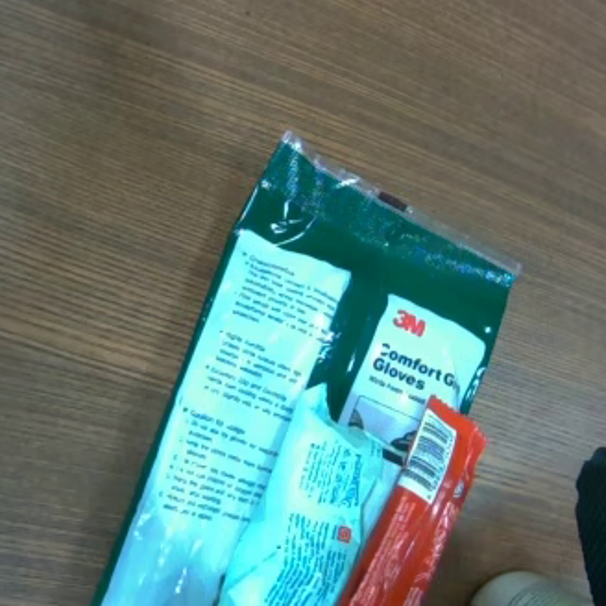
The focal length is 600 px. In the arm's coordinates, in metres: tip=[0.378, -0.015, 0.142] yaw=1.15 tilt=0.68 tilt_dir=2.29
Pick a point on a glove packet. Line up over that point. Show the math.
Glove packet: pixel (242, 351)
Going straight down, the gripper lands at: (141, 414)
Error right in the picture ≈ 0.038 m
Error up in the picture ≈ 0.026 m
Picture right, in the arm's axes = (cos(yaw), sin(yaw)) = (cos(1.15), sin(1.15)) = (0.408, 0.913)
Picture up, in the arm's axes = (-sin(yaw), cos(yaw)) = (-0.913, 0.408)
Move = error right × picture right + error up × picture up = 0.038 × (0.408, 0.913) + 0.026 × (-0.913, 0.408) = (-0.008, 0.045) m
Target = tip + move = (0.378, -0.015) + (-0.008, 0.045) = (0.370, 0.030) m
Distance to move = √((-0.008)² + 0.045²) = 0.046 m
Already lined up (within 0.02 m)? 0.046 ≥ 0.02, so no
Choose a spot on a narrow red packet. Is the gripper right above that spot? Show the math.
Narrow red packet: pixel (424, 494)
Going straight down, the gripper lands at: (141, 414)
Error right in the picture ≈ 0.099 m
Error up in the picture ≈ -0.027 m
Picture right, in the arm's axes = (cos(yaw), sin(yaw)) = (cos(1.15), sin(1.15)) = (0.408, 0.913)
Picture up, in the arm's axes = (-sin(yaw), cos(yaw)) = (-0.913, 0.408)
Move = error right × picture right + error up × picture up = 0.099 × (0.408, 0.913) + (-0.027) × (-0.913, 0.408) = (0.065, 0.079) m
Target = tip + move = (0.378, -0.015) + (0.065, 0.079) = (0.443, 0.064) m
Distance to move = √(0.065² + 0.079²) = 0.102 m
Lined up (within 0.02 m)? 0.102 ≥ 0.02, so no
